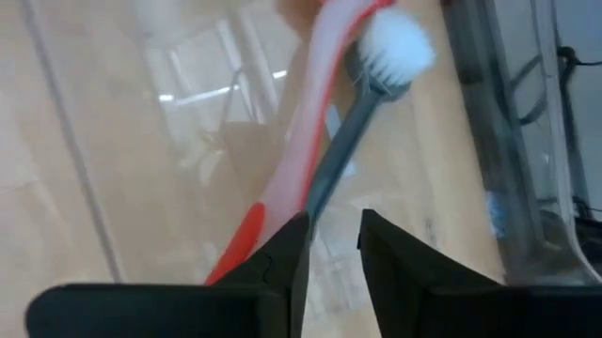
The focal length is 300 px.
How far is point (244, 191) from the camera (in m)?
0.18
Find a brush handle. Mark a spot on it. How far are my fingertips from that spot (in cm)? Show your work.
Where the fingertips would meet: pixel (331, 221), depth ~ 10.9 cm
Brush handle: pixel (337, 156), depth ~ 16.4 cm
Forward = object depth - fingertip depth = 16.4 - 10.9 = 5.5 cm
Right of the fingertips ~ 0.8 cm
Down from the fingertips ~ -2.6 cm
Distance = sqrt(forward**2 + right**2 + down**2) = sqrt(5.5**2 + 0.8**2 + (-2.6)**2) = 6.1 cm
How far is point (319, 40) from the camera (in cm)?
15.0
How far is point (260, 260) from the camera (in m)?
0.07
